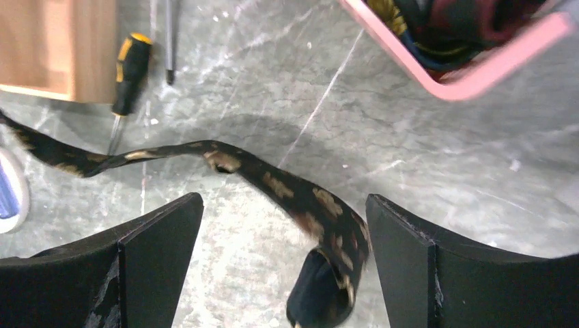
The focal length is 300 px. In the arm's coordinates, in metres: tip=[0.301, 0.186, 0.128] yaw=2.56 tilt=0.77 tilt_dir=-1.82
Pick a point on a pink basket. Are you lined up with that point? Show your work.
Pink basket: pixel (461, 85)
Spot straight below the gripper: (330, 164)
Gap right in the image ≈ 0.084 m
Gap up in the image ≈ 0.058 m
Image right, in the arm's axes = (cos(yaw), sin(yaw)) = (cos(2.56), sin(2.56)) = (-0.836, 0.549)
Image up, in the arm's axes = (-sin(yaw), cos(yaw)) = (-0.549, -0.836)
Move = gap right × image right + gap up × image up = 0.084 × (-0.836, 0.549) + 0.058 × (-0.549, -0.836) = (-0.102, -0.002) m
Target = tip + move = (0.301, 0.186) + (-0.102, -0.002) = (0.199, 0.184) m
Distance to move = √((-0.102)² + (-0.002)²) = 0.102 m
Lined up (within 0.02 m)? 0.102 ≥ 0.02, so no
